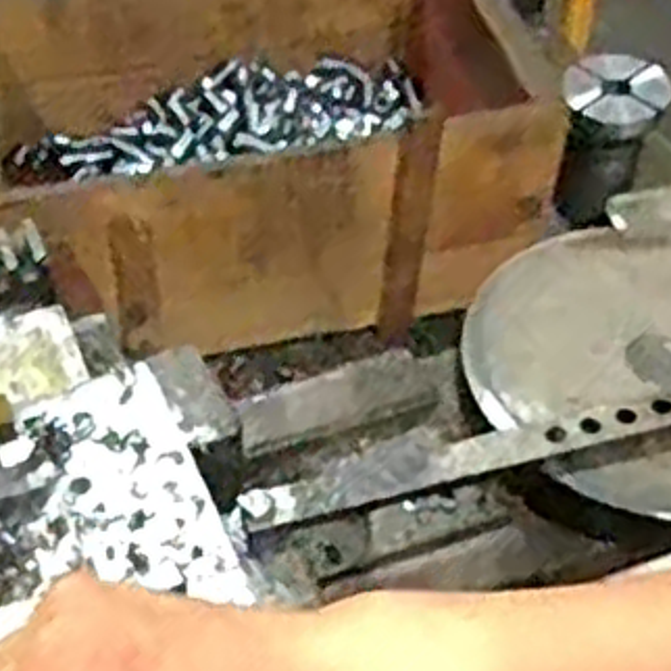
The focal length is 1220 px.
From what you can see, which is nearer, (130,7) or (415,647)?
(415,647)

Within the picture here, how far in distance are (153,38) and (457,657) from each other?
69.0 cm

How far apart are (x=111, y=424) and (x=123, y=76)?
45.7 centimetres

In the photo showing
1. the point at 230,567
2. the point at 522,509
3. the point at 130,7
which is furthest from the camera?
the point at 130,7

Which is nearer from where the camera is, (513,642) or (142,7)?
(513,642)

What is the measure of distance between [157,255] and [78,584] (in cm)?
47.0

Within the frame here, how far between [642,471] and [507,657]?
29.7 cm

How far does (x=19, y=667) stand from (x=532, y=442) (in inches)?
13.93

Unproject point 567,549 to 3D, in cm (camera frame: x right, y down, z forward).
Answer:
(11.1, 10.4, 60.0)

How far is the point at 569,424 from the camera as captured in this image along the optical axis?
1.951ft

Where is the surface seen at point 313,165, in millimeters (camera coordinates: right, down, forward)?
(-14, -97, 727)

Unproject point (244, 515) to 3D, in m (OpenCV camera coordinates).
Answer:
(-0.041, 0.081, 0.547)

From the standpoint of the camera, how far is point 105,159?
2.912 ft

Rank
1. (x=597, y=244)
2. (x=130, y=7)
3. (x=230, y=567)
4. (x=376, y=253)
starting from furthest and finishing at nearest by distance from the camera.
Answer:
(x=130, y=7) > (x=376, y=253) > (x=597, y=244) > (x=230, y=567)

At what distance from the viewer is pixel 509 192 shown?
0.786m

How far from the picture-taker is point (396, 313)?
826 millimetres

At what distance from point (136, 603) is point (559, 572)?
357mm

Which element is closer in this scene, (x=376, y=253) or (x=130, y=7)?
(x=376, y=253)

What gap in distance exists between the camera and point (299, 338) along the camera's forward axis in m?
0.815

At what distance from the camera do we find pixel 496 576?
57.5cm

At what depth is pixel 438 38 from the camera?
0.929 metres

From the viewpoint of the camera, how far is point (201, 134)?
0.879m

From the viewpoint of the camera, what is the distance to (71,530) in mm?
484
